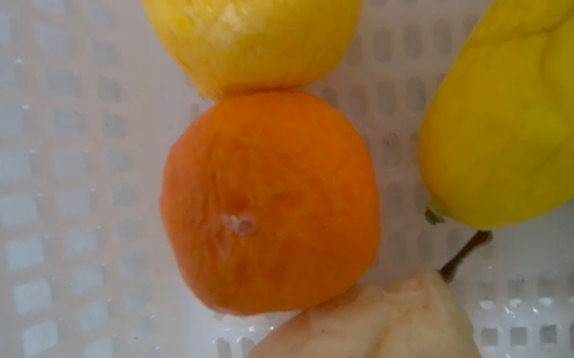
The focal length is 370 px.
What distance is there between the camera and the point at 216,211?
0.09m

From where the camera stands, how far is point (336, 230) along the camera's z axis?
3.34 inches

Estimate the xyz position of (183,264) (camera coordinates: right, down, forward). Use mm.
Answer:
(-24, 20, 94)

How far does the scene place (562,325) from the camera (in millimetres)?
107

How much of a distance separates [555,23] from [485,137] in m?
0.03

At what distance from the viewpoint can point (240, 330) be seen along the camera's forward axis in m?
0.14

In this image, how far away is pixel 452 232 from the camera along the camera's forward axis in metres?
0.12

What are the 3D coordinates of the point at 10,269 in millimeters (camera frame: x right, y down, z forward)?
(-63, 20, 96)

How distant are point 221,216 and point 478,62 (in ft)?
0.22

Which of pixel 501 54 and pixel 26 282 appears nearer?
pixel 501 54

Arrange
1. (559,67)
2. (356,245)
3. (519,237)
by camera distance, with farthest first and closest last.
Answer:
(519,237), (356,245), (559,67)

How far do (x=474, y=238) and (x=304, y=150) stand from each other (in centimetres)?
6.9

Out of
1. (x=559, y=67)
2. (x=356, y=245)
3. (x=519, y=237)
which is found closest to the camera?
(x=559, y=67)

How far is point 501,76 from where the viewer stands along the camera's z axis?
0.07m

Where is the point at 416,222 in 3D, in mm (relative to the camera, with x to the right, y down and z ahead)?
(45, 14, 119)

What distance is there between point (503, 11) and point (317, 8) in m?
0.04

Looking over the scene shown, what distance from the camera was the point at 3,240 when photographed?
0.312 ft

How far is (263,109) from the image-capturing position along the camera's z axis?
0.09 m

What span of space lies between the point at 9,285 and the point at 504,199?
0.12 metres

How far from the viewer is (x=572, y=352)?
0.11m

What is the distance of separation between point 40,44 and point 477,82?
0.11 m

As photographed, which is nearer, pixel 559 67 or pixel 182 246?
pixel 559 67
